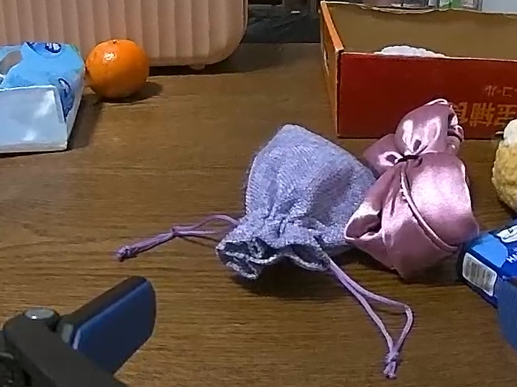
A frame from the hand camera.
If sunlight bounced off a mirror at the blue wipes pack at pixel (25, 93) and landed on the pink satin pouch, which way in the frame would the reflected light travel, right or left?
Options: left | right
right
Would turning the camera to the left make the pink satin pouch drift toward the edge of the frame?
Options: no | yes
yes
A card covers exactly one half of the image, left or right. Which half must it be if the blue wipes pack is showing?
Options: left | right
right
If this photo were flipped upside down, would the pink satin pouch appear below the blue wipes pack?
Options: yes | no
no
